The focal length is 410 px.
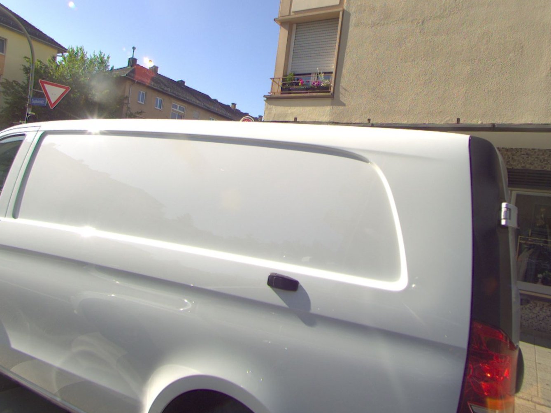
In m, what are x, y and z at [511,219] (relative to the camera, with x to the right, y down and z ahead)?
(0.73, 0.04, 1.25)

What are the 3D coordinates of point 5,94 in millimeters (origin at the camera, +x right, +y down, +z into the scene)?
(-19456, -7786, 29376)

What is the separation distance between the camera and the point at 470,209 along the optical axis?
116 centimetres

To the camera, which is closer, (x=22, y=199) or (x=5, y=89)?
(x=22, y=199)

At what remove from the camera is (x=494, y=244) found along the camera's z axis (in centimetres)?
129

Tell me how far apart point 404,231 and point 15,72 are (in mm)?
40037

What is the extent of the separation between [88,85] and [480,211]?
37759mm

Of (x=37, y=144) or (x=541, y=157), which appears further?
(x=541, y=157)

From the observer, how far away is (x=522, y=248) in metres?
1.28

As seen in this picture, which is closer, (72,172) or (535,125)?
(72,172)

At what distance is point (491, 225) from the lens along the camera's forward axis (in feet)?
4.12

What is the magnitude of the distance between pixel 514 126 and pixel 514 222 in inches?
209

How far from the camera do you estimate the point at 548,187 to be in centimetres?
637

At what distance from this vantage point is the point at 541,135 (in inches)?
225

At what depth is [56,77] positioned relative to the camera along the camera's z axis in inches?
1128

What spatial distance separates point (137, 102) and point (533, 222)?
153 ft

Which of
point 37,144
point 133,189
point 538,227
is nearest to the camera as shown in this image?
point 538,227

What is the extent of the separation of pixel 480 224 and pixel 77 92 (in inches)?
1284

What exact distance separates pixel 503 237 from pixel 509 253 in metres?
0.05

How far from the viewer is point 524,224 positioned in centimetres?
128

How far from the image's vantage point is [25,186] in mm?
2541

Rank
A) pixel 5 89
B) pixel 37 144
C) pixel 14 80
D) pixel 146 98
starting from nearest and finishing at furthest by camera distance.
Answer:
1. pixel 37 144
2. pixel 5 89
3. pixel 14 80
4. pixel 146 98

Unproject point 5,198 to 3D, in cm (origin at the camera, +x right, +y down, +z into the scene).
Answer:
(-172, -5, 259)
